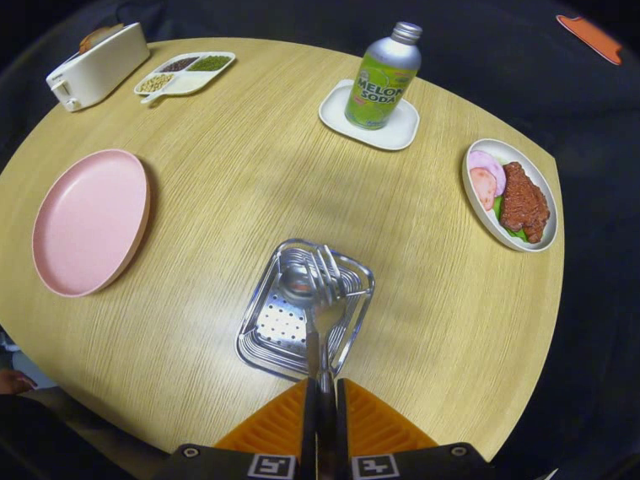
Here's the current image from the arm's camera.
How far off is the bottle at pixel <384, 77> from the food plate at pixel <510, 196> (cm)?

24.7 cm.

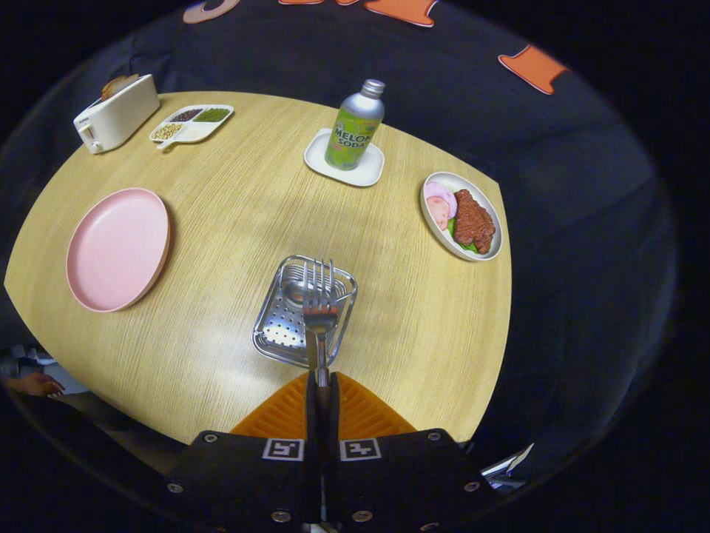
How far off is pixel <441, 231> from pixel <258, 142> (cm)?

36.2 cm.

